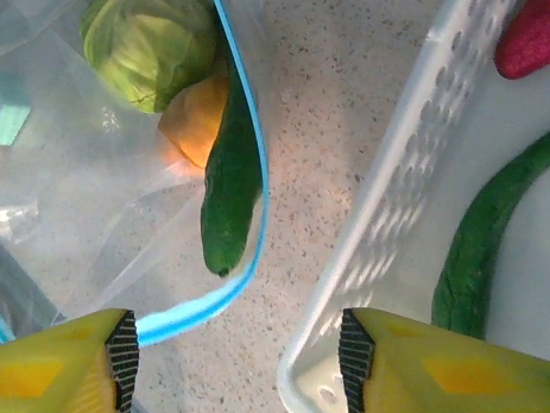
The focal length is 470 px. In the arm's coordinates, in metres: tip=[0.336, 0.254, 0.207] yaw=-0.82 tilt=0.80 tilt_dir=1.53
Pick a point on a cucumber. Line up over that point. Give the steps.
Cucumber: at (462, 291)
Spot straight below the gripper: (446, 245)
Offset right in the image ≈ 0.012 m
Offset up in the image ≈ -0.018 m
Image right, in the arm's axes = (cos(yaw), sin(yaw)) = (cos(-0.82), sin(-0.82)) = (0.682, -0.731)
Image up, in the arm's axes = (-sin(yaw), cos(yaw)) = (0.731, 0.682)
Move = offset right * image right + offset up * image up = 0.012 * (0.682, -0.731) + (-0.018) * (0.731, 0.682) = (-0.005, -0.021) m
New position = tip + move = (0.336, 0.254) + (-0.005, -0.021) = (0.331, 0.233) m
Length of the move = sqrt((-0.005)^2 + (-0.021)^2) = 0.022 m
Lined up before the move (within 0.02 m)? 0.022 >= 0.02, so no
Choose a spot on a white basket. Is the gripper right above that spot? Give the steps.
White basket: at (436, 160)
Spot straight below the gripper: (446, 245)
Offset right in the image ≈ 0.001 m
Offset up in the image ≈ 0.044 m
Image right, in the arm's axes = (cos(yaw), sin(yaw)) = (cos(-0.82), sin(-0.82)) = (0.682, -0.731)
Image up, in the arm's axes = (-sin(yaw), cos(yaw)) = (0.731, 0.682)
Move = offset right * image right + offset up * image up = 0.001 * (0.682, -0.731) + 0.044 * (0.731, 0.682) = (0.033, 0.029) m
New position = tip + move = (0.336, 0.254) + (0.033, 0.029) = (0.369, 0.283) m
Length of the move = sqrt(0.033^2 + 0.029^2) = 0.044 m
Lined up (within 0.02 m)? 0.044 >= 0.02, so no
